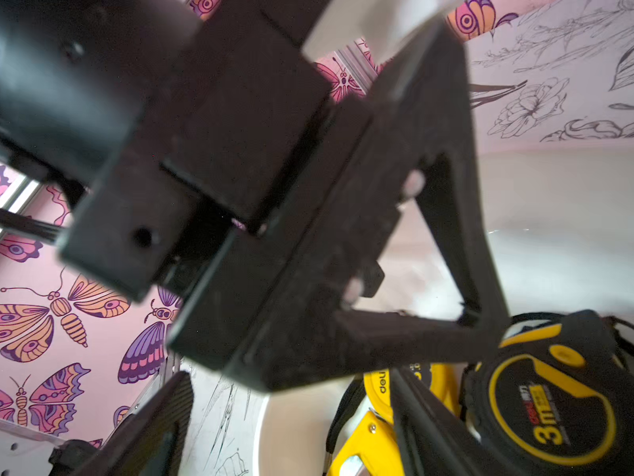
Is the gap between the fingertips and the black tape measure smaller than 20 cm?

yes

